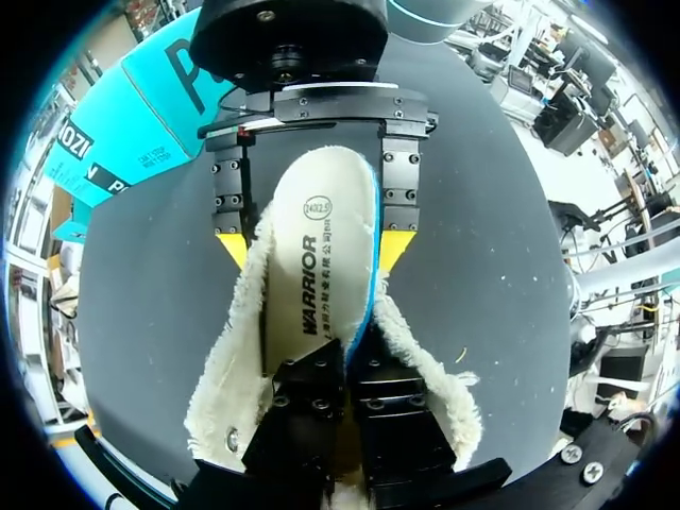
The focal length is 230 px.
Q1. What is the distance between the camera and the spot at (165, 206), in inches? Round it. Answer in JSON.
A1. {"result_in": 7}

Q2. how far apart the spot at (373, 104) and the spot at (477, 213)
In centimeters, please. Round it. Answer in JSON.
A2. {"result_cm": 13}

